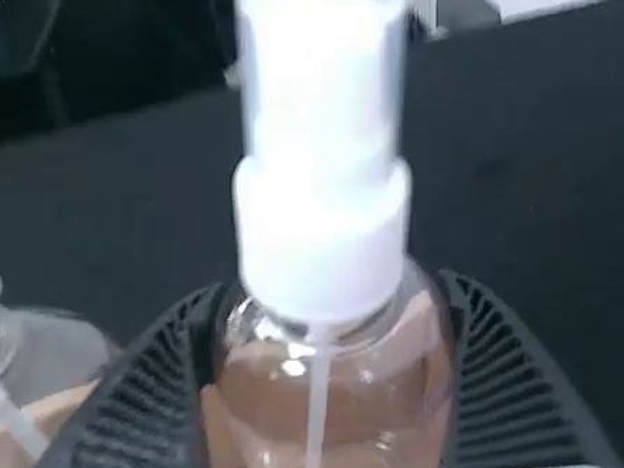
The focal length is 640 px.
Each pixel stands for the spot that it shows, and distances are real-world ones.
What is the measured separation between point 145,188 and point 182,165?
0.70 inches

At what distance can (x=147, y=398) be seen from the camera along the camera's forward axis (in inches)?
3.93

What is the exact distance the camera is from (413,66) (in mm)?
295

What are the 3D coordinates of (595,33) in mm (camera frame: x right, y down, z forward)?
(132, -93, 287)

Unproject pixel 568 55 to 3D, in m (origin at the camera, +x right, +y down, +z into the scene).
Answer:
(0.116, -0.081, 0.281)

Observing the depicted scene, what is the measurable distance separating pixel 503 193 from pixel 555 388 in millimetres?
149

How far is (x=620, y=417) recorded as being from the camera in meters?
0.17

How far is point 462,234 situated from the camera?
0.23 meters

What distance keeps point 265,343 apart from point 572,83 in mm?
216

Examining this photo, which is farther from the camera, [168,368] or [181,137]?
[181,137]

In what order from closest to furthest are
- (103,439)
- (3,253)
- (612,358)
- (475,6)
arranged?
(103,439), (612,358), (3,253), (475,6)

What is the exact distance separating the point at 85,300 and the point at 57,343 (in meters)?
0.12

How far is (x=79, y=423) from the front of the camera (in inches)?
3.72

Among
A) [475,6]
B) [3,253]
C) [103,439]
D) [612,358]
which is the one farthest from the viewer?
[475,6]

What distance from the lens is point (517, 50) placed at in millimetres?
290

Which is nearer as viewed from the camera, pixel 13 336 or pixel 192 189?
pixel 13 336

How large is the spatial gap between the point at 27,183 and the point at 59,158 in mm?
18

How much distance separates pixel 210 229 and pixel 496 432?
17.5 centimetres

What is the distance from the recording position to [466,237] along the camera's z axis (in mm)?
225

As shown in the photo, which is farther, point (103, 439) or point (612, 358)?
point (612, 358)

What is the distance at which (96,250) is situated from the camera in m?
0.25

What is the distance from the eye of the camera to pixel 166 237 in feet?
0.82

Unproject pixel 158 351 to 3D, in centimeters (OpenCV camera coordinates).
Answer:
(-2.6, 2.0, 11.0)
